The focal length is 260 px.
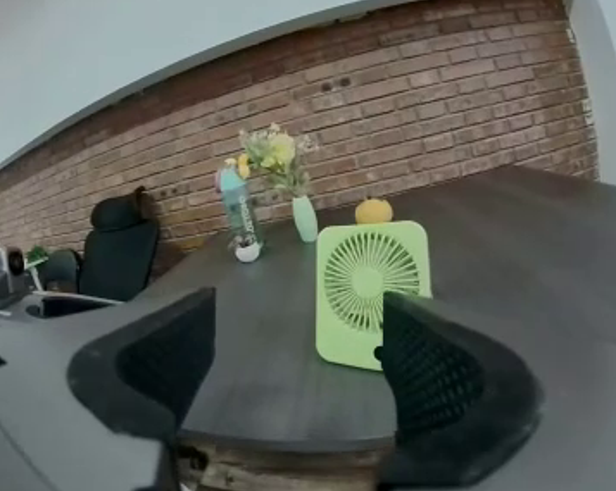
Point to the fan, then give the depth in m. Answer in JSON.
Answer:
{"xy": [371, 295], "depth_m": 0.292}

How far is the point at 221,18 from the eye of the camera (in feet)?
2.016

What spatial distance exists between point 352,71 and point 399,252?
30.82 inches

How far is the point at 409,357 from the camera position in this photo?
0.084 metres

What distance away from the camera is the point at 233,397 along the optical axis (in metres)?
0.301

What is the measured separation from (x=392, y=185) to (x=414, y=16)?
2.095ft

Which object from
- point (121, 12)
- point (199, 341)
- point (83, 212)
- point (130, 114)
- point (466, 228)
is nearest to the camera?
point (199, 341)

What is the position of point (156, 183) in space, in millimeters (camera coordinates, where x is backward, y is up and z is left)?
(-1017, 242, 666)

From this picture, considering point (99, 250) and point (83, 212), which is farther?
point (83, 212)

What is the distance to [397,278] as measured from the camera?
27.8 cm

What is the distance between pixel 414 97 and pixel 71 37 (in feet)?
4.987

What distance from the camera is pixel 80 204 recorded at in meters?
1.126

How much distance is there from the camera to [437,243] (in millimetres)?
508

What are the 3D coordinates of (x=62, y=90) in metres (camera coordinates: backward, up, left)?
(-0.764, 0.622, 1.136)

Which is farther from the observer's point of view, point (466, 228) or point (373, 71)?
point (373, 71)

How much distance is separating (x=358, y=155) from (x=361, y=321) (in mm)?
720

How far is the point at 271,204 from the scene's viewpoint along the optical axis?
3.241 ft

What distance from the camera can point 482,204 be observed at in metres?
0.605
